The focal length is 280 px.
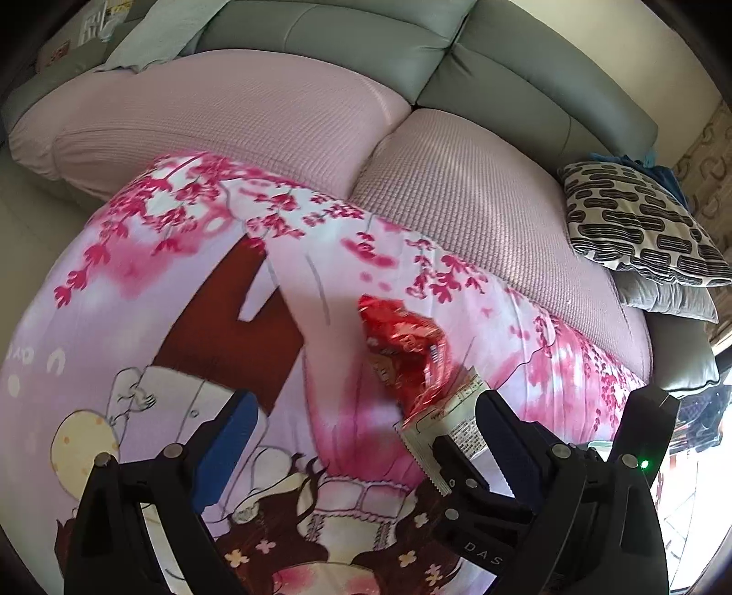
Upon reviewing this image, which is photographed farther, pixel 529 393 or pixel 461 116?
pixel 461 116

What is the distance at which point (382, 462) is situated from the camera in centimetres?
16.3

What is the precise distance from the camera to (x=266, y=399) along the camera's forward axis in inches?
5.94

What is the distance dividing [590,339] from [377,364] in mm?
355

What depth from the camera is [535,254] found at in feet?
1.09

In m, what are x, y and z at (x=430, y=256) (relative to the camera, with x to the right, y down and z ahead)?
(0.063, -0.057, 0.261)

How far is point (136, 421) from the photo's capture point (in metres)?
0.11

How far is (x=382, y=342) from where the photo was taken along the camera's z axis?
0.514ft

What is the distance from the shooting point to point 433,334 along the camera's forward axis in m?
0.16

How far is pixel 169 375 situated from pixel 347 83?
0.64m

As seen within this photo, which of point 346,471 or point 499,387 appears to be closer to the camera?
point 346,471

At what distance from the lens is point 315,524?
0.13 metres

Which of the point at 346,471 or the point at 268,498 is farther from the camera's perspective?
the point at 346,471

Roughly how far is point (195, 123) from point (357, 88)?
361mm

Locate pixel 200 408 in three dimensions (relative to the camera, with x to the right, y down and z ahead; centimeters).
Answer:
(-9.3, 5.3, 13.3)

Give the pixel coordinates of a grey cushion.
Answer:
(668,298)

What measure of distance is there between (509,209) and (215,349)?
40.4 centimetres

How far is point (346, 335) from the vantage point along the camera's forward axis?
0.19 meters
